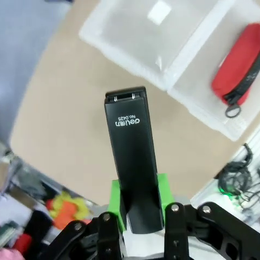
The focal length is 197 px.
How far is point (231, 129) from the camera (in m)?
0.458
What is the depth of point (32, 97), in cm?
48.2
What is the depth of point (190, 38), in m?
0.408
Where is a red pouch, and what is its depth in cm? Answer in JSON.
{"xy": [243, 60], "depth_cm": 35.9}
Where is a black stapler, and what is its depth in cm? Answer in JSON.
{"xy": [131, 152], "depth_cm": 13.2}
